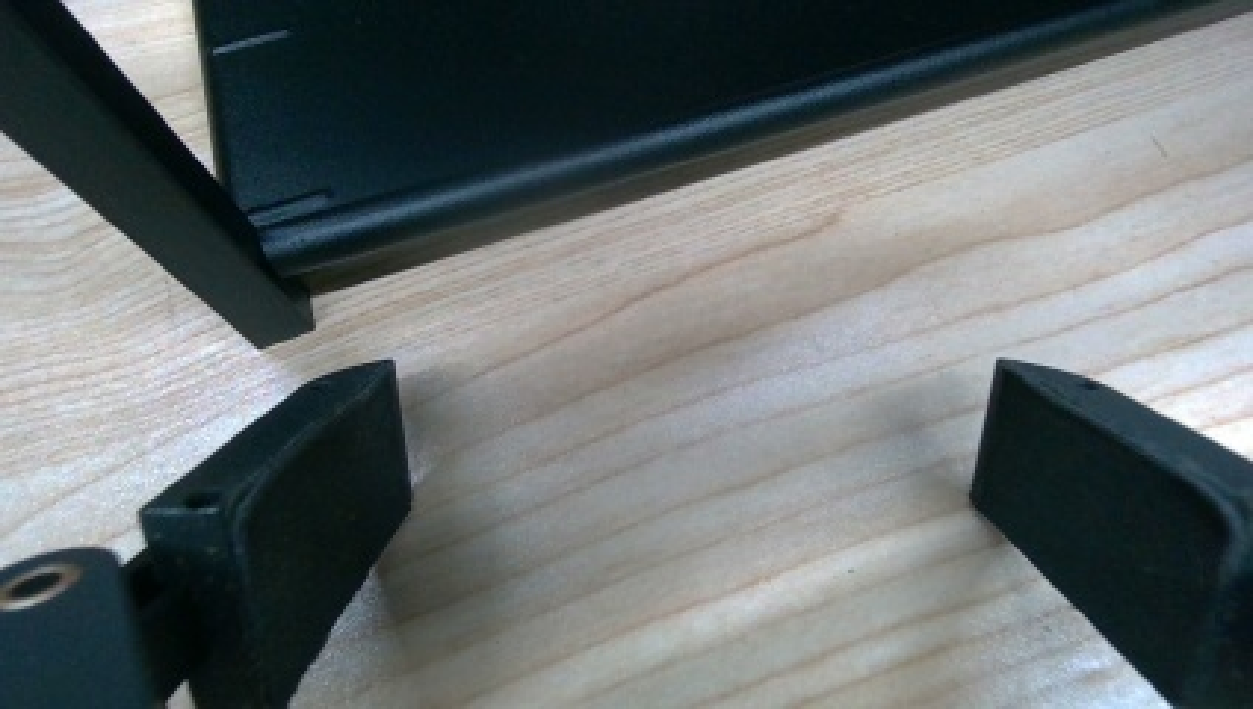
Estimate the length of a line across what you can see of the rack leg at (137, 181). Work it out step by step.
Actual span ~ 1.4 cm
Edges: (102, 212), (182, 142)
Span in the image = sqrt((182 - 102)**2 + (212 - 142)**2) = 106 px
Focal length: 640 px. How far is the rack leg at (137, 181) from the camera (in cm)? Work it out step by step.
Depth = focal length * actual span / span in the image = 640 * 1.4 / 106 = 8.5 cm
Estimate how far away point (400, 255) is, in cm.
13.5
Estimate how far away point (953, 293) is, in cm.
13.4
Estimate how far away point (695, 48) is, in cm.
14.4
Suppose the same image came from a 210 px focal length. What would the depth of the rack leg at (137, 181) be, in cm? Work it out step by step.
Depth = focal length * actual span / span in the image = 210 * 1.4 / 106 = 2.8 cm
